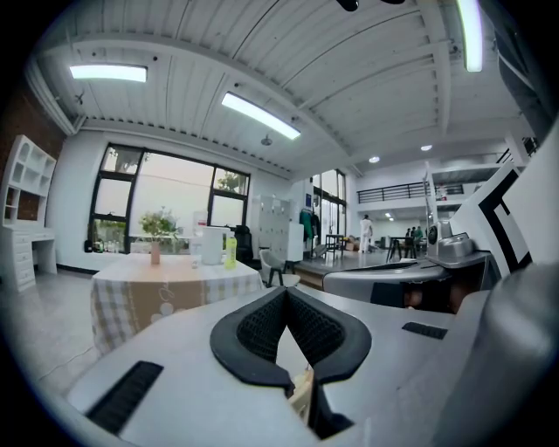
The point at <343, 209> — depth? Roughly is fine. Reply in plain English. Somewhere near 5.0 m.
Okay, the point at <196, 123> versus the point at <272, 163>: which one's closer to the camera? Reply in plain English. The point at <196, 123> is nearer.
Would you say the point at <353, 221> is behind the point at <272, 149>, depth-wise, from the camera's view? Yes.
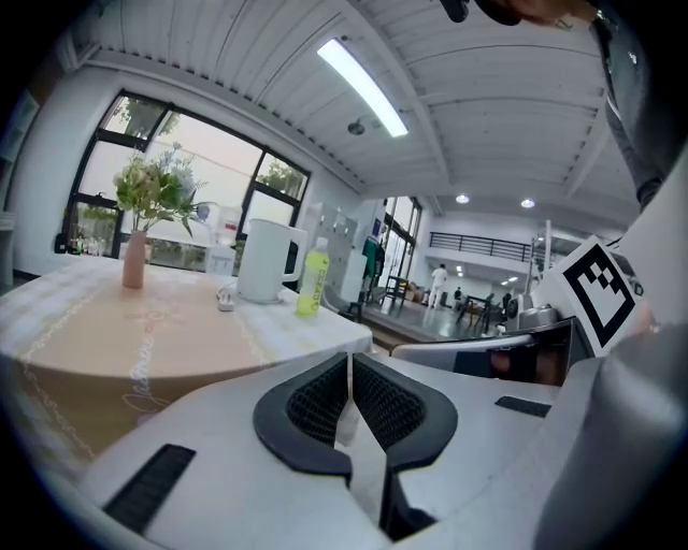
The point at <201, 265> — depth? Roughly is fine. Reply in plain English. Somewhere near 1.9 m.
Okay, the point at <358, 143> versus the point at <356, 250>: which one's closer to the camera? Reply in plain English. The point at <358, 143> is nearer.
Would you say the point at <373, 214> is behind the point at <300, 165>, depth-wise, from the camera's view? Yes.
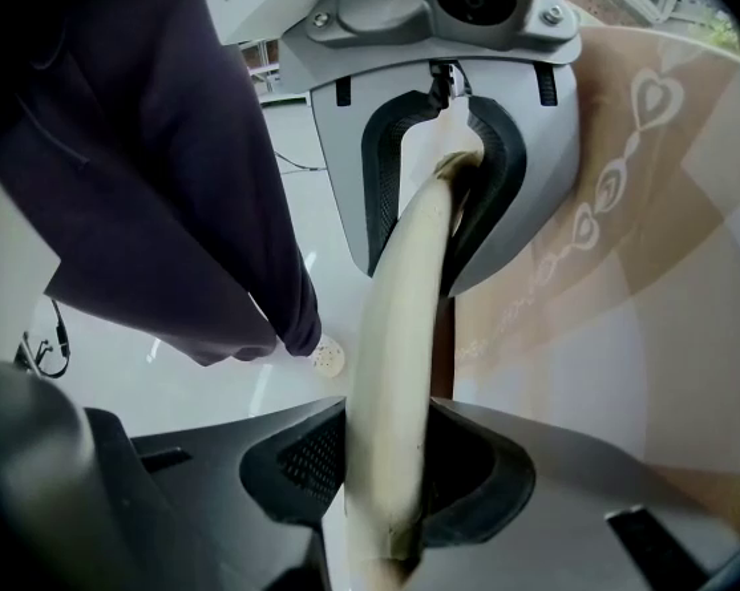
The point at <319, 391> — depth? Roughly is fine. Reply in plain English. Somewhere near 0.7 m.
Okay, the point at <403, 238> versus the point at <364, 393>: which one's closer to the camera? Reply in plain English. The point at <364, 393> is nearer.
